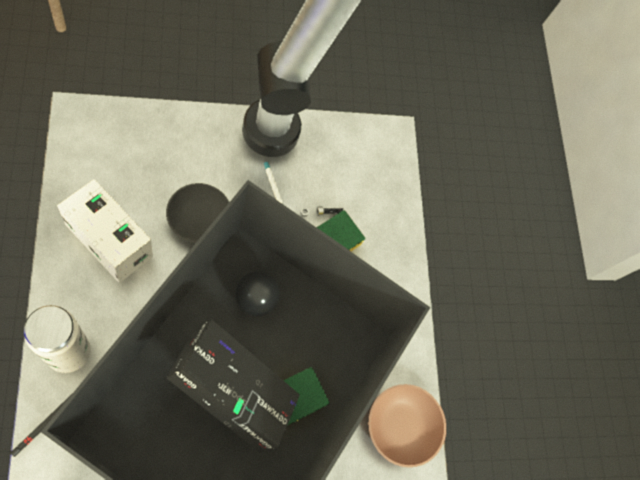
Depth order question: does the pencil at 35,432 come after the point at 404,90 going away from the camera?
No
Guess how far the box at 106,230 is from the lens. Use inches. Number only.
37
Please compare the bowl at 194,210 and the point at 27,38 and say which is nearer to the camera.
bowl at 194,210
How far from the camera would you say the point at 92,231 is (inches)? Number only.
37
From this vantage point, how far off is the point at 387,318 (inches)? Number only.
40
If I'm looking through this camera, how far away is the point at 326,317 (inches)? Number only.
41
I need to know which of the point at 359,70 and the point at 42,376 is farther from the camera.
point at 359,70
